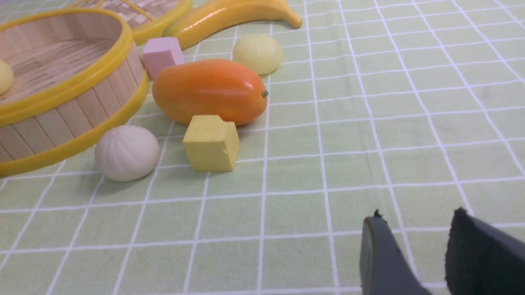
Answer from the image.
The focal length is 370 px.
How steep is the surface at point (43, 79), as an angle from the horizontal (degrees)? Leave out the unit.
2
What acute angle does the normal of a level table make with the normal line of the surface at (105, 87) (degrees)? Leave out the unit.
90
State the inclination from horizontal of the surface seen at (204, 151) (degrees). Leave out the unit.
87
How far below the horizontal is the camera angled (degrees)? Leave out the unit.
42
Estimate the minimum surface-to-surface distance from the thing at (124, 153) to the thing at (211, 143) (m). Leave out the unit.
0.032
